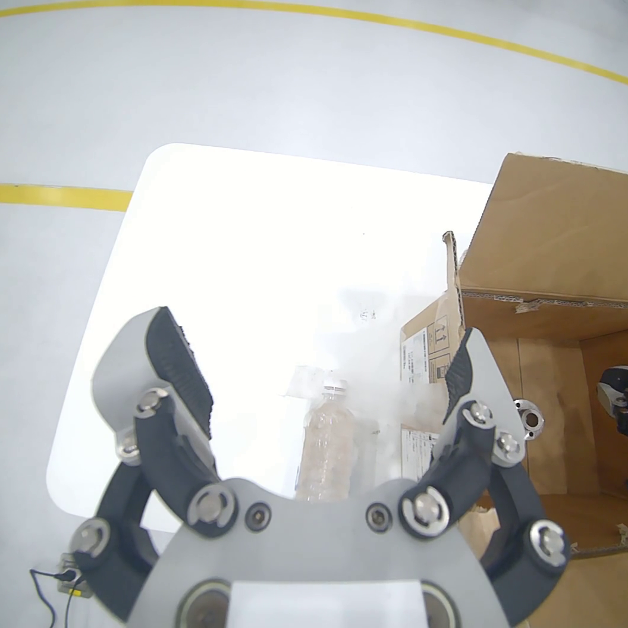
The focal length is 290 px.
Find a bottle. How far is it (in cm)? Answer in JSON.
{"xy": [327, 461], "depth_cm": 35.4}
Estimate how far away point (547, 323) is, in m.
0.353
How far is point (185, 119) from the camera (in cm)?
127.2
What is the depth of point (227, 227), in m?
0.458
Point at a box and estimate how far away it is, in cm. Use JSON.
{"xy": [571, 245], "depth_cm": 24.4}
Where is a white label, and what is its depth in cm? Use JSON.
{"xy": [417, 443], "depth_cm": 34.2}
